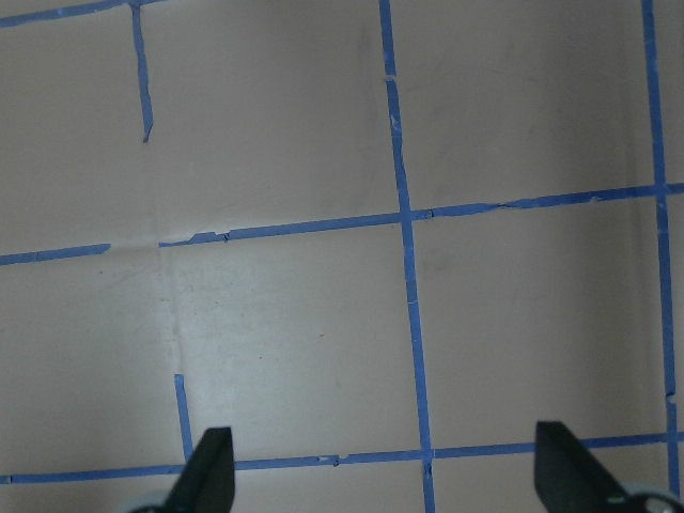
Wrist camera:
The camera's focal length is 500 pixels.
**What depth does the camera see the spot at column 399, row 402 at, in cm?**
50.1 cm.

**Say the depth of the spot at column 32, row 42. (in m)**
0.499 m.

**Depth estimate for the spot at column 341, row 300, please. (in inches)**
19.6 in.

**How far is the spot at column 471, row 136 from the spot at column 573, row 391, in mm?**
269 mm.

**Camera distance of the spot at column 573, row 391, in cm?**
48.7 cm.

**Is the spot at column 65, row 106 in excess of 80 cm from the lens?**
No.

